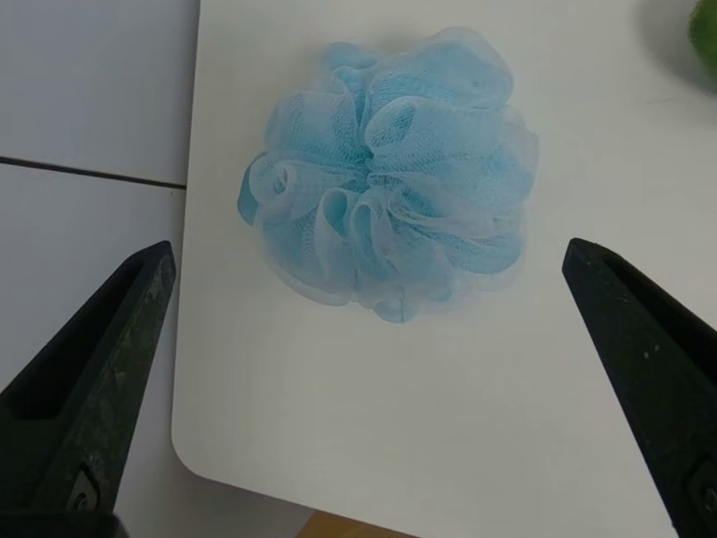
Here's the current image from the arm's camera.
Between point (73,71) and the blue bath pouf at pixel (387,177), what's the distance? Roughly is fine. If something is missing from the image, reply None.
About 18 centimetres.
